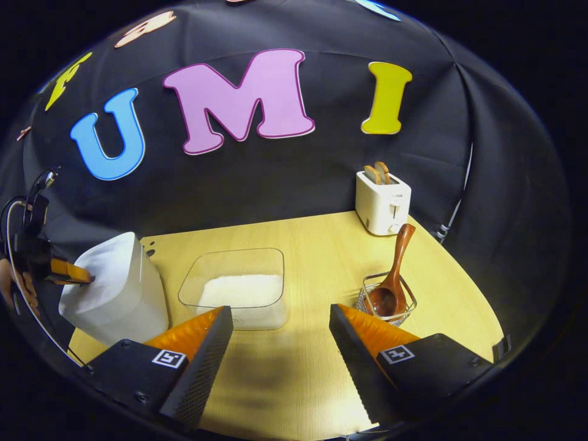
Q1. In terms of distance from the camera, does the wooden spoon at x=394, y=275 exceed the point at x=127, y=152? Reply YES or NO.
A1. NO

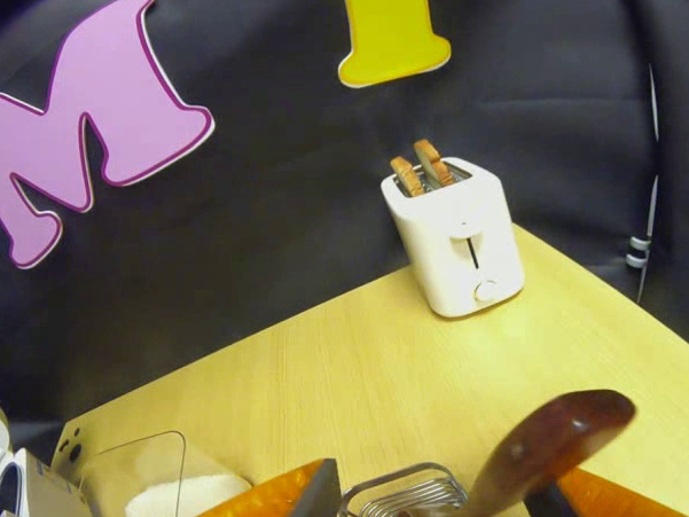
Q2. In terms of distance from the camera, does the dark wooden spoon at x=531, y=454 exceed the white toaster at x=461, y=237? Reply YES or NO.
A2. NO

